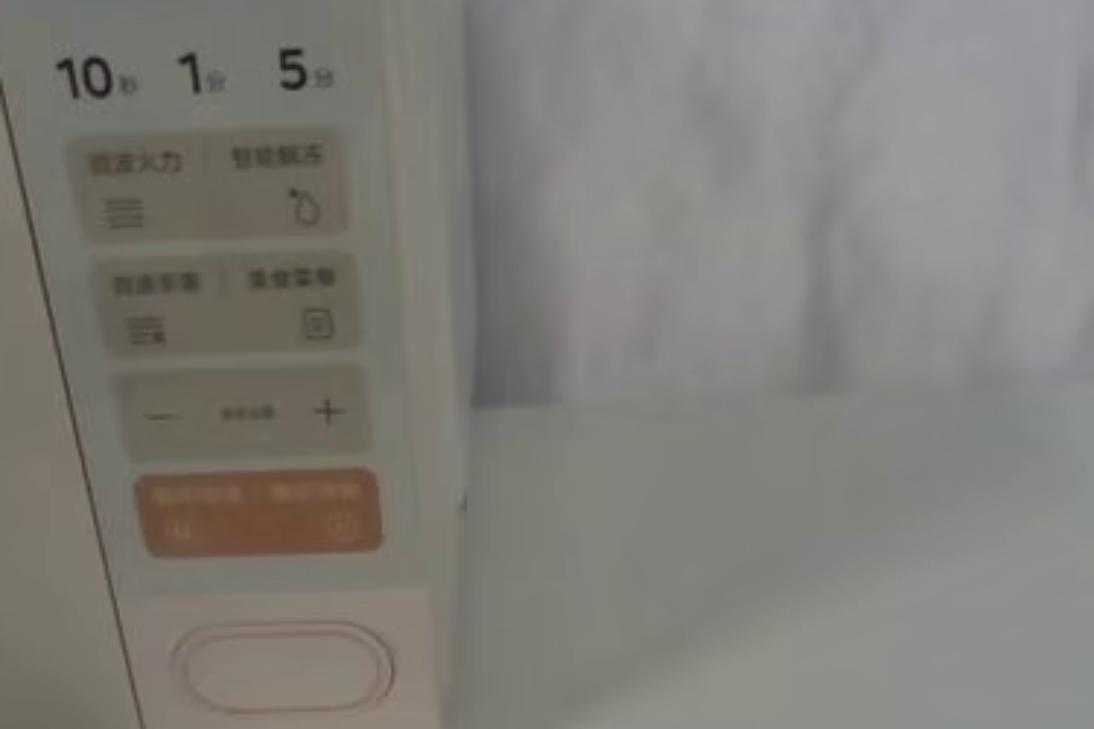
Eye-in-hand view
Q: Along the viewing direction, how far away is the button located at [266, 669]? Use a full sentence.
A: The button located at [266, 669] is at a depth of 29.9 cm.
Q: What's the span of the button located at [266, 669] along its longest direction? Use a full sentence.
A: A ruler laid along the button located at [266, 669] would read about 5.6 cm.
